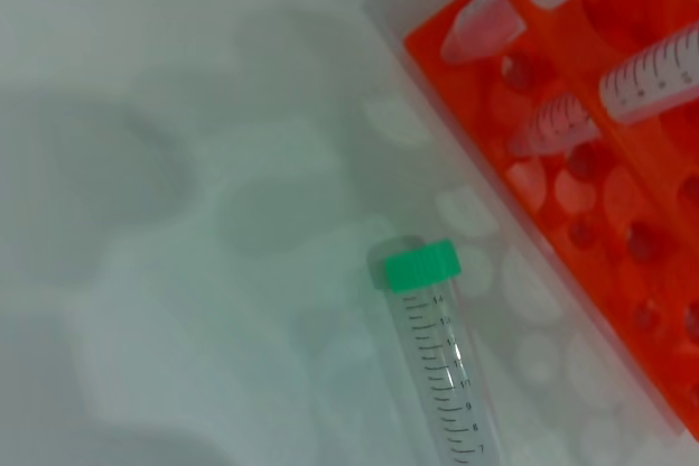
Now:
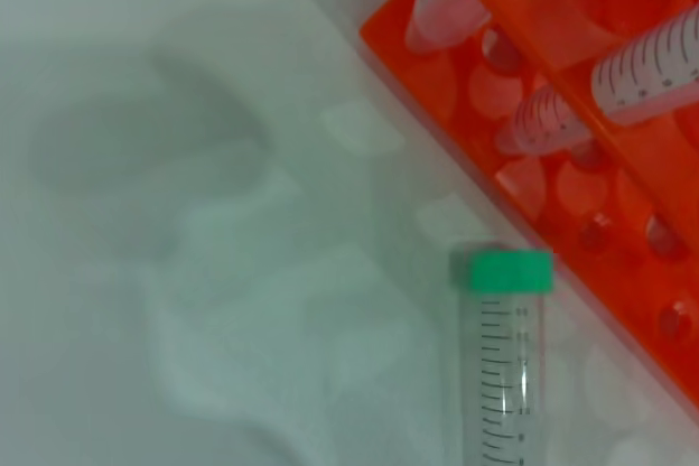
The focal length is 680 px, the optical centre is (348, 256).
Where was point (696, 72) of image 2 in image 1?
[685, 74]
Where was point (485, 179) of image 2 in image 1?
[496, 176]
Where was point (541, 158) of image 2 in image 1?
[544, 162]
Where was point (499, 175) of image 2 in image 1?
[508, 173]
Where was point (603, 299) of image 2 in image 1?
[588, 289]
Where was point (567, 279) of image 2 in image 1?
[558, 272]
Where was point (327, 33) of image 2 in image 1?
[375, 41]
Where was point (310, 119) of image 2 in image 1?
[356, 109]
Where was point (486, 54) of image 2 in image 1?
[504, 75]
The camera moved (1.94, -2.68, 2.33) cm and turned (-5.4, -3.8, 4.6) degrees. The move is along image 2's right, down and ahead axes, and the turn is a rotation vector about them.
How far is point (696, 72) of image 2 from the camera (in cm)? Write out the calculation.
Same point in image 1: (685, 74)
Lens distortion: small
Without the rotation = (685, 74) rotated by (5.4, 3.8, -4.6) degrees = (736, -35)
Disparity in y = -35 - 72 = -107 px
Pixels from centre = -35 - 256 = -291 px
Depth = (focal length · move down - pixels from centre · move ahead) / disparity = (680 · (-2.68) - (-291) · 2.33) / (-107) = (-1822.4 - (-678.03)) / (-107) = -1144.37 / (-107) = 10.7 cm
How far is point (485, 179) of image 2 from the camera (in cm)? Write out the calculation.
Same point in image 1: (496, 176)
Lens distortion: small
Without the rotation = (496, 176) rotated by (5.4, 3.8, -4.6) degrees = (537, 94)
Disparity in y = 94 - 179 = -85 px
Pixels from centre = 94 - 256 = -162 px
Depth = (focal length · move down - pixels from centre · move ahead) / disparity = (680 · (-2.68) - (-162) · 2.33) / (-85) = (-1822.4 - (-377.46)) / (-85) = -1444.94 / (-85) = 17.0 cm
